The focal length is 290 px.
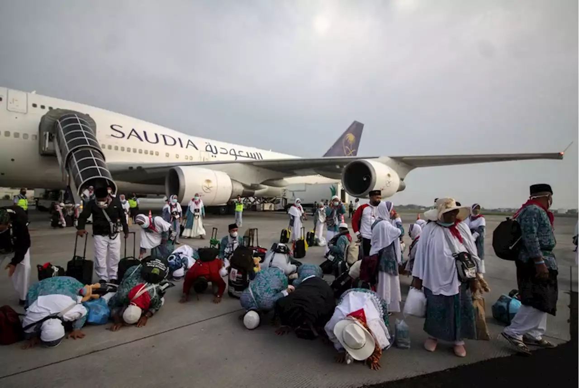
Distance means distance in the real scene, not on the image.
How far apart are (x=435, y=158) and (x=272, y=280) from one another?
10343mm

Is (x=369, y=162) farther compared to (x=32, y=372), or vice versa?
(x=369, y=162)

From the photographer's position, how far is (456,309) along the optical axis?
254 centimetres

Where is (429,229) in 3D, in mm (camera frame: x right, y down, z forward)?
(1298, 330, 2684)

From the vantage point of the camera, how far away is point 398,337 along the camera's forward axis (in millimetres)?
2604

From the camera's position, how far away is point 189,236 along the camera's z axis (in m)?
8.41

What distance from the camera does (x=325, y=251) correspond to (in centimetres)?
653

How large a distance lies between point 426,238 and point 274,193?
56.1 ft

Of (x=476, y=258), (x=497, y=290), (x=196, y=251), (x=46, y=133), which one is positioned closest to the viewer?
(x=476, y=258)

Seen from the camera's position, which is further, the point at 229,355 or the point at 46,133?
the point at 46,133

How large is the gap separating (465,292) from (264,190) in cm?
1588

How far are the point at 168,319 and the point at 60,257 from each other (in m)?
3.74

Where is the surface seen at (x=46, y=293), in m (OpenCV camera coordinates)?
(-2.19, 0.89, 2.62)

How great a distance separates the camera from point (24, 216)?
326 cm

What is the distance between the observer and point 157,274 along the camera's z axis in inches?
117

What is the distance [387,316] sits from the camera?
2662 millimetres

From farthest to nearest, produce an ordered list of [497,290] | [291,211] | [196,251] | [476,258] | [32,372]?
[291,211]
[196,251]
[497,290]
[476,258]
[32,372]

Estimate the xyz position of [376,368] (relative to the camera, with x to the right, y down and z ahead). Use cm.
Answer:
(67, 134, 223)

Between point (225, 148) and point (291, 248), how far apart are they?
37.2 feet

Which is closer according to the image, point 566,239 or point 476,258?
point 476,258

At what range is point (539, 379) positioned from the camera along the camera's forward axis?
2.11 meters

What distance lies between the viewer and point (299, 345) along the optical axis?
8.49 ft

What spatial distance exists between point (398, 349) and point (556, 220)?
2901cm
